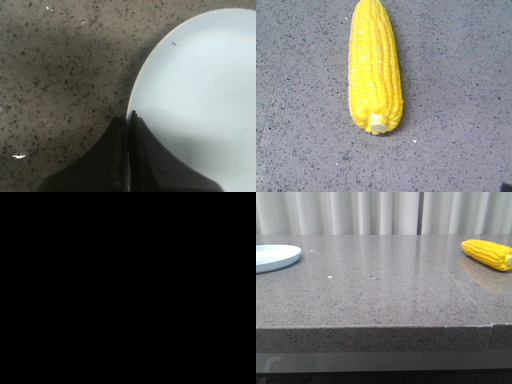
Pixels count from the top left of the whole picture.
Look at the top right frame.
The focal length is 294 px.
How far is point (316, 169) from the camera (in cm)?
27.3
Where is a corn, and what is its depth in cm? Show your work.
Location: (374, 66)
Endpoints: (348, 68), (399, 66)
Apparent size = √((399 - 348)² + (68 - 66)²) = 51 px
True size ≈ 4.9 cm
Distance from the camera = focal length · true size / apparent size = 294 · 4.9 / 51 = 28.2 cm
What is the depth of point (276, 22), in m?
0.358
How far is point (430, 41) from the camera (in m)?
0.348
